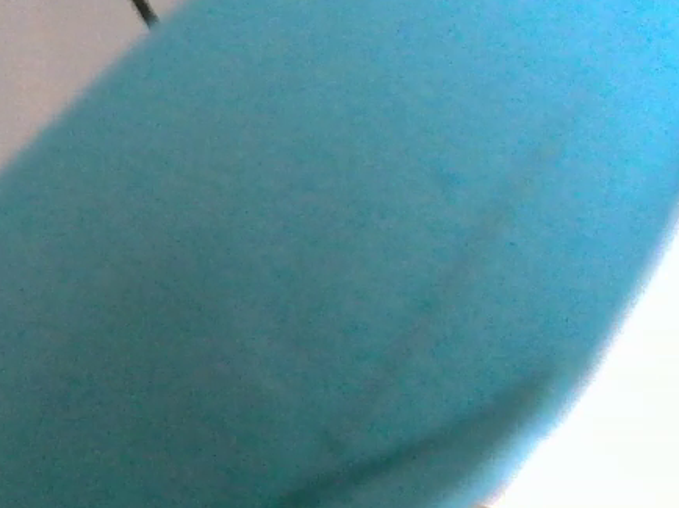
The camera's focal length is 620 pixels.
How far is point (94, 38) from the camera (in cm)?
16.2
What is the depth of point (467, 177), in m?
0.164
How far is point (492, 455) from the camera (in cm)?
14.9
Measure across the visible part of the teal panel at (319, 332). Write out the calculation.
Actual size ~ 14.1 cm
Edges: (85, 94), (485, 500)
Apparent size = sqrt((485 - 85)**2 + (500 - 94)**2) = 570 px
